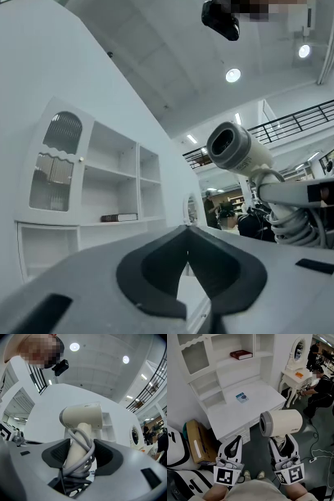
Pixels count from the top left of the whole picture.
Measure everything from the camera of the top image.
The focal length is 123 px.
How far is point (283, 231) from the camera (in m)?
0.127
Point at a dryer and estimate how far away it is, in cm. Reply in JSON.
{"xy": [235, 146], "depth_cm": 16.0}
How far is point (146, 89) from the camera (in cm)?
406.6
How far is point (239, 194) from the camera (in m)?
6.744
